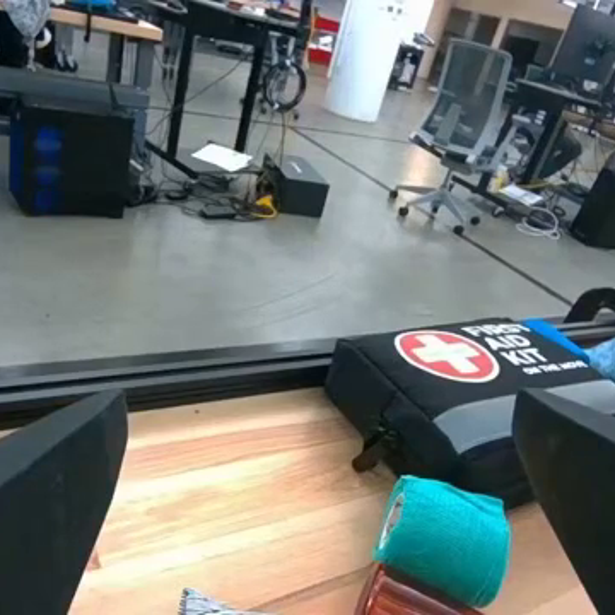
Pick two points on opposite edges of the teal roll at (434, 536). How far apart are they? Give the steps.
Actual span ≈ 5.6 cm
Edges: (385, 522), (508, 559)
Span in the image = √((508 - 385)² + (559 - 522)²) = 128 px
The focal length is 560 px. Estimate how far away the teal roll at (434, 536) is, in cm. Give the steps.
Distance from the camera = focal length · actual span / span in the image = 560 · 5.6 / 128 = 24.5 cm
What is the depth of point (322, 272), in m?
2.716
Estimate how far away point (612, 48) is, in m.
3.665
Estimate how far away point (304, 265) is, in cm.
273.7
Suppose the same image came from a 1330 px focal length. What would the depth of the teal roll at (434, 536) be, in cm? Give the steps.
Distance from the camera = focal length · actual span / span in the image = 1330 · 5.6 / 128 = 58.2 cm
